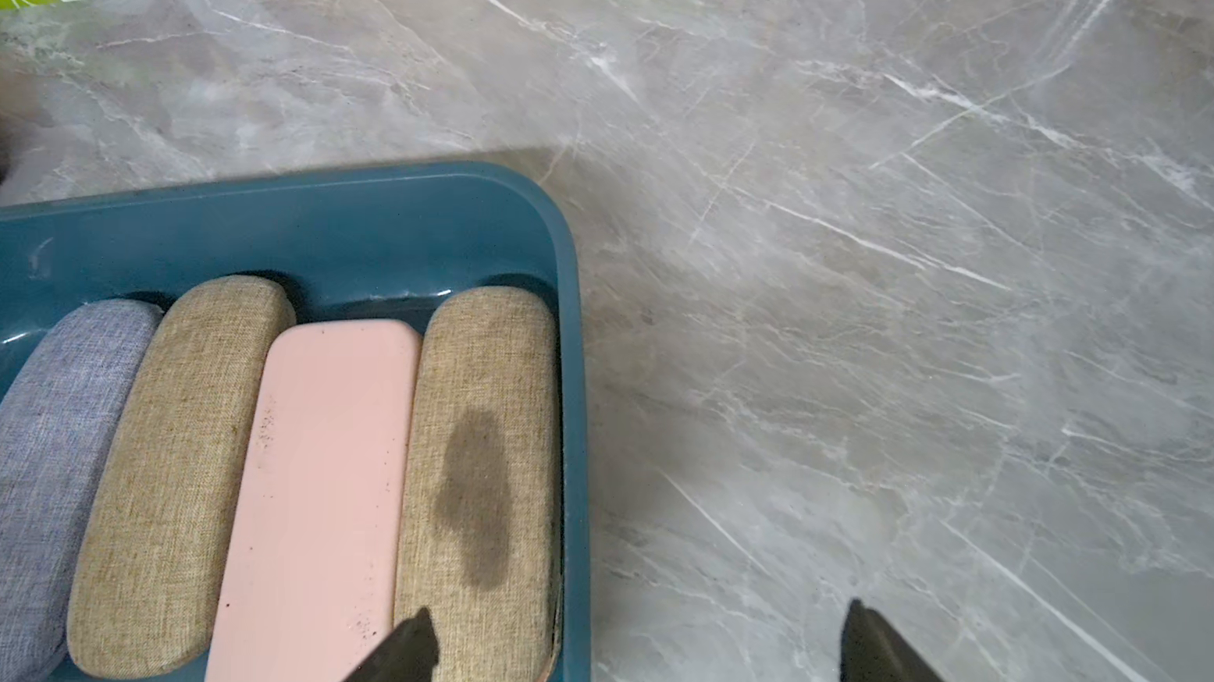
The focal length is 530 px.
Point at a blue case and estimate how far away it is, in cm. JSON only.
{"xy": [370, 243], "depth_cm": 24.8}
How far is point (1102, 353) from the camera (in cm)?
24.5
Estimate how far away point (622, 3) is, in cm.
34.5
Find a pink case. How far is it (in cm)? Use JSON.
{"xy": [312, 552], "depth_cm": 20.6}
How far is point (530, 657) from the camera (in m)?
0.195
